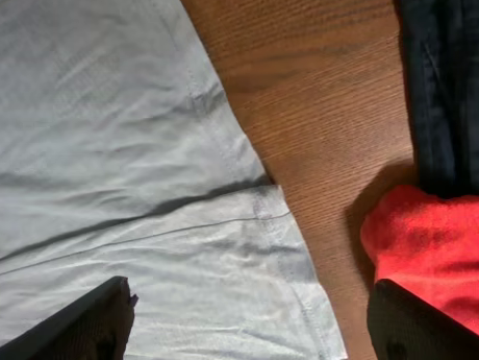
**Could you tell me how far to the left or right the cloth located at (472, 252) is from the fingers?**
Right: 0.123 meters.

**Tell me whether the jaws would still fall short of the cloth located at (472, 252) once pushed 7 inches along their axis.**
Nope.

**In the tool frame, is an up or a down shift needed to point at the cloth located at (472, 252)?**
Down.

